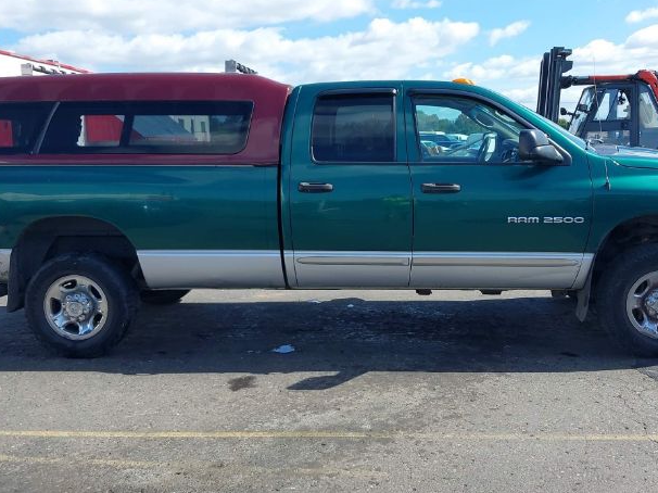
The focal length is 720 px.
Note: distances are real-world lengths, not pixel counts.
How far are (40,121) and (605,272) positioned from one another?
4.42 metres

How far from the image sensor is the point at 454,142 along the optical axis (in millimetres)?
5297

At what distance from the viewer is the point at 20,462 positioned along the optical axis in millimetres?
3892

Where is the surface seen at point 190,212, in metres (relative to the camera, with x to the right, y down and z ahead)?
(-1.02, -0.25, 5.32)

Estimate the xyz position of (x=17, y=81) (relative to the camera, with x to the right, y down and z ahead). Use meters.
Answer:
(-2.41, -1.28, 5.58)

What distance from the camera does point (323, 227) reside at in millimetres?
5259

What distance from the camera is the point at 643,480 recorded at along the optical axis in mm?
3526

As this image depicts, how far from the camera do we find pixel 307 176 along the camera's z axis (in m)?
5.23

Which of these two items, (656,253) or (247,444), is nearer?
(247,444)

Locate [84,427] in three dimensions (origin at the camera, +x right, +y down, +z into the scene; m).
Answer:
(-1.44, 1.06, 4.33)

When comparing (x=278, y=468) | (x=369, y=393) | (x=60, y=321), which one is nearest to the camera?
(x=278, y=468)

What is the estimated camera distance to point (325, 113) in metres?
5.36

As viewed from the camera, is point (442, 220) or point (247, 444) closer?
point (247, 444)

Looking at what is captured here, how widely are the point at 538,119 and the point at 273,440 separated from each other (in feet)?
9.86

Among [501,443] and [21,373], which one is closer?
[501,443]

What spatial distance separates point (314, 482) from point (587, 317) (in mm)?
3920

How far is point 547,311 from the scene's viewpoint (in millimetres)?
6794

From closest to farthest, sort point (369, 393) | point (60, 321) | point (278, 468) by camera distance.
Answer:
point (278, 468) < point (369, 393) < point (60, 321)

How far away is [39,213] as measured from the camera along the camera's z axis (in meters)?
5.41

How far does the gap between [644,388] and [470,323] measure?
1.90 metres

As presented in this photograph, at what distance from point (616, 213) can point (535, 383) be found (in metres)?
1.36

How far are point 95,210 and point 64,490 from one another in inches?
92.4

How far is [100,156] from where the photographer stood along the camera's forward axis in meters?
5.42
